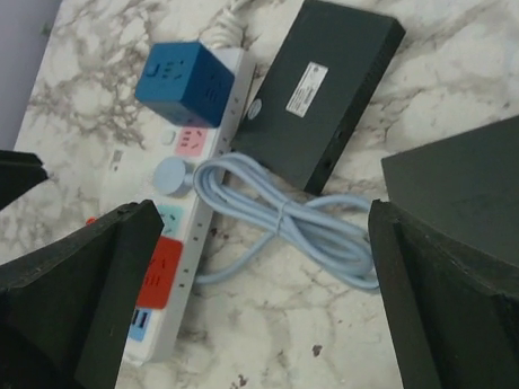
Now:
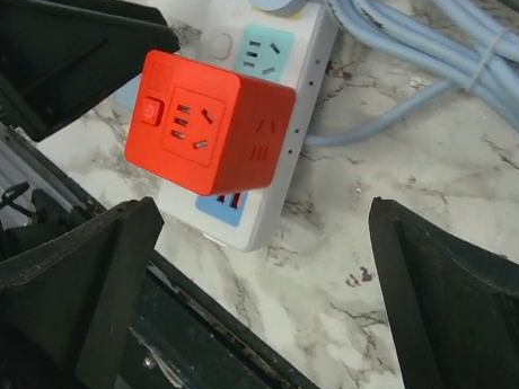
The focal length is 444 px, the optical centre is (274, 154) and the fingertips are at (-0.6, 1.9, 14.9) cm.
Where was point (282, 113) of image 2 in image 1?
[172, 255]
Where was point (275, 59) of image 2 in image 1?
[172, 223]
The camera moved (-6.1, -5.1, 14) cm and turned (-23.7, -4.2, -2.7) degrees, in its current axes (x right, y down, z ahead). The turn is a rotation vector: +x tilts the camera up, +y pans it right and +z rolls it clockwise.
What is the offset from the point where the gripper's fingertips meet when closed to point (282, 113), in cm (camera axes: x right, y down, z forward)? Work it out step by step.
In image 1: (172, 255)
Lens distortion: small
With the camera's turn undone = (172, 255) rotated by (23.7, 4.2, 2.7) degrees = (206, 64)
Shift in x = 206 - 282 = -76 px
Pixels from centre = 206 - 274 = -68 px
Depth = (focal length * move right - pixels from centre * move ahead) / shift = (444 * (-6.1) - (-68) * 14) / (-76) = (-2708.4 - (-952)) / (-76) = -1756.4 / (-76) = 23.1 cm
Right of the camera = (x - centre x) * depth / focal length = (282 - 274) * 23.1 / 444 = 0.4 cm
Down from the camera = (y - centre y) * depth / focal length = (113 - 154) * 23.1 / 444 = -2.1 cm
From the fingertips = (right, down, depth) - fingertips = (0.4, -2.1, 23.1) - (-0.6, 1.9, 14.9) = (1.0, -4.0, 8.2) cm
Would closing now pinch that exact spot? no
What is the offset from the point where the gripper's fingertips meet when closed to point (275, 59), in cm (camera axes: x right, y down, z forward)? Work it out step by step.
In image 1: (172, 223)
Lens distortion: small
With the camera's turn undone = (172, 223) rotated by (23.7, 4.2, 2.7) degrees = (205, 32)
Shift in x = 205 - 275 = -70 px
Pixels from centre = 205 - 274 = -69 px
Depth = (focal length * move right - pixels from centre * move ahead) / shift = (444 * (-6.1) - (-69) * 14) / (-70) = (-2708.4 - (-966)) / (-70) = -1742.4 / (-70) = 24.9 cm
Right of the camera = (x - centre x) * depth / focal length = (275 - 274) * 24.9 / 444 = 0.1 cm
Down from the camera = (y - centre y) * depth / focal length = (59 - 154) * 24.9 / 444 = -5.3 cm
From the fingertips = (right, down, depth) - fingertips = (0.1, -5.3, 24.9) - (-0.6, 1.9, 14.9) = (0.7, -7.2, 10.0) cm
Would closing now pinch that exact spot? no
